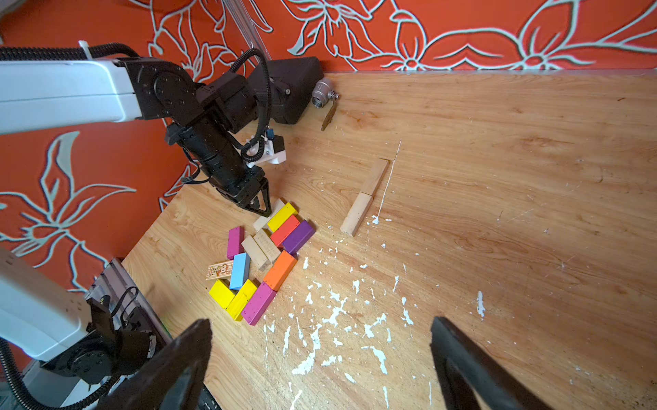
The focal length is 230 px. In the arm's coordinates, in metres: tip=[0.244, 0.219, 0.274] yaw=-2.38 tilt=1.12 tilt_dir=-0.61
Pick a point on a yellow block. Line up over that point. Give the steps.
Yellow block: pixel (243, 296)
Where the gripper would land: (399, 361)
Offset right in the image ≈ -0.245 m
Offset up in the image ≈ 0.090 m
Image right, in the arm's axes = (cos(yaw), sin(yaw)) = (cos(-2.38), sin(-2.38)) = (-0.724, -0.690)
Image up, in the arm's axes = (-sin(yaw), cos(yaw)) = (0.690, -0.724)
Move = offset right * image right + offset up * image up = -0.245 * (-0.724, -0.690) + 0.090 * (0.690, -0.724) = (0.239, 0.104) m
Goal = tip + move = (0.244, 0.219) + (0.239, 0.104) = (0.483, 0.323) m
Length of the move = sqrt(0.239^2 + 0.104^2) = 0.261 m
Lined up already (within 0.02 m)? 0.261 >= 0.02, so no
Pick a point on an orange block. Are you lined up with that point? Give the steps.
Orange block: pixel (274, 278)
Where the gripper would land: (399, 361)
Offset right in the image ≈ -0.185 m
Offset up in the image ≈ 0.113 m
Image right, in the arm's axes = (cos(yaw), sin(yaw)) = (cos(-2.38), sin(-2.38)) = (-0.724, -0.690)
Image up, in the arm's axes = (-sin(yaw), cos(yaw)) = (0.690, -0.724)
Move = offset right * image right + offset up * image up = -0.185 * (-0.724, -0.690) + 0.113 * (0.690, -0.724) = (0.212, 0.046) m
Goal = tip + move = (0.244, 0.219) + (0.212, 0.046) = (0.456, 0.265) m
Length of the move = sqrt(0.212^2 + 0.046^2) = 0.217 m
Lined up (within 0.02 m)? 0.217 >= 0.02, so no
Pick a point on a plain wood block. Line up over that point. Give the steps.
Plain wood block: pixel (363, 200)
Where the gripper would land: (399, 361)
Offset right in the image ≈ -0.018 m
Offset up in the image ≈ 0.224 m
Image right, in the arm's axes = (cos(yaw), sin(yaw)) = (cos(-2.38), sin(-2.38)) = (-0.724, -0.690)
Image up, in the arm's axes = (-sin(yaw), cos(yaw)) = (0.690, -0.724)
Move = offset right * image right + offset up * image up = -0.018 * (-0.724, -0.690) + 0.224 * (0.690, -0.724) = (0.168, -0.150) m
Goal = tip + move = (0.244, 0.219) + (0.168, -0.150) = (0.412, 0.069) m
Length of the move = sqrt(0.168^2 + (-0.150)^2) = 0.225 m
Lined up already (within 0.02 m)? 0.225 >= 0.02, so no
